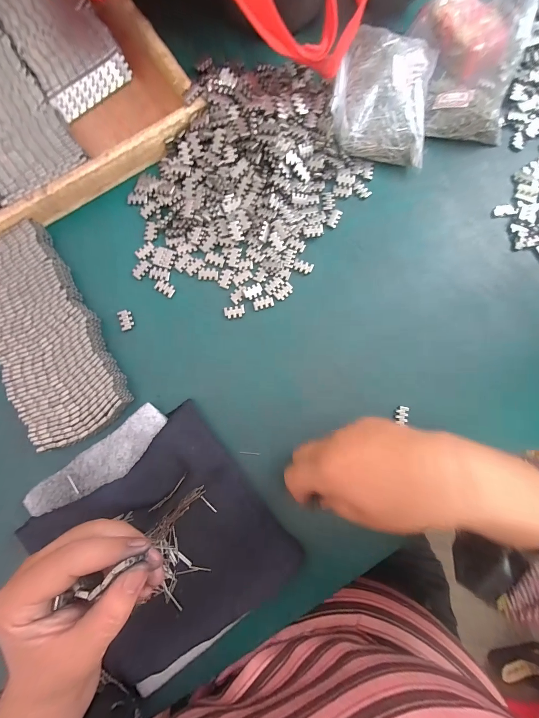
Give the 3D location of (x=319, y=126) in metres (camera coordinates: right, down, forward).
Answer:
(0.051, -0.237, 0.281)

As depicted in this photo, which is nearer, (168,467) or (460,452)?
(460,452)

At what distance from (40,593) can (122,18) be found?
0.50 meters

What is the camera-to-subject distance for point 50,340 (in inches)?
10.03

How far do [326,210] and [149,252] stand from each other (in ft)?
0.62

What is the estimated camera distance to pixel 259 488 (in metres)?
0.26

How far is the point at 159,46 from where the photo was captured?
277 mm

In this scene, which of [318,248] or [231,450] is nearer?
[231,450]

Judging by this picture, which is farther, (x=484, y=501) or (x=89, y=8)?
(x=89, y=8)

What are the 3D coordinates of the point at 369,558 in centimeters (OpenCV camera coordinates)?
(9.7, 19.3, 26.6)

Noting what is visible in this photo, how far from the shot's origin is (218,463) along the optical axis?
25.7 centimetres

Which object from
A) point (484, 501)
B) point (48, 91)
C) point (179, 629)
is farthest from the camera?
point (48, 91)

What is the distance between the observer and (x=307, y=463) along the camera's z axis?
21.4cm

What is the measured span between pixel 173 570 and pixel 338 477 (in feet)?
0.56

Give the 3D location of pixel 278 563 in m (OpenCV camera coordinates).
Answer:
(0.008, 0.181, 0.245)

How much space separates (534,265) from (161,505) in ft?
1.46

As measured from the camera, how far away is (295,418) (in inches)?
10.95

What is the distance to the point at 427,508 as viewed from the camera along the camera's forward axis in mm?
166

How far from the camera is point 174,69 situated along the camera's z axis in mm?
275

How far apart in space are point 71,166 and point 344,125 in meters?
0.27

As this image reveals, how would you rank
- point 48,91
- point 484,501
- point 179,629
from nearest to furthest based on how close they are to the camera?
point 484,501 → point 179,629 → point 48,91

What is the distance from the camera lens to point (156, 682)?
0.23 meters

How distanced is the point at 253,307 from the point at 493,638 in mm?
1247
